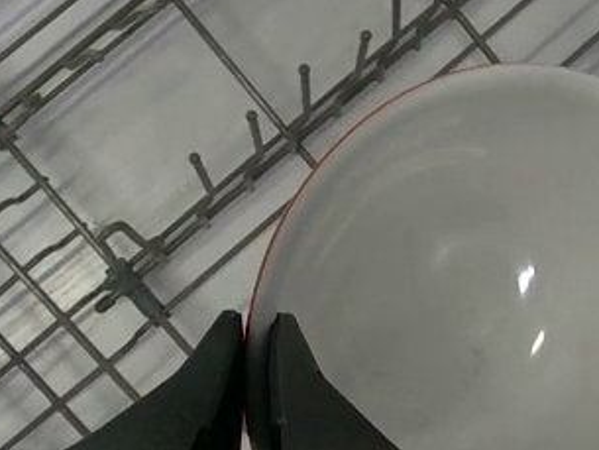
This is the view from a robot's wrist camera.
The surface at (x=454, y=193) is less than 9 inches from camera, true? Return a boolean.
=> true
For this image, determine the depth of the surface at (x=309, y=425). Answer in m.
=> approx. 0.089 meters
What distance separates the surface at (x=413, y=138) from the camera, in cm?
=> approx. 16.2 centimeters
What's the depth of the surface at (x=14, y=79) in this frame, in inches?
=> approx. 15.9 inches
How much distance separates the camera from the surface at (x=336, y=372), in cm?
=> approx. 18.3 centimeters
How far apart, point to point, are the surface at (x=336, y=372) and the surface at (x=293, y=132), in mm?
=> approx. 235 millimeters
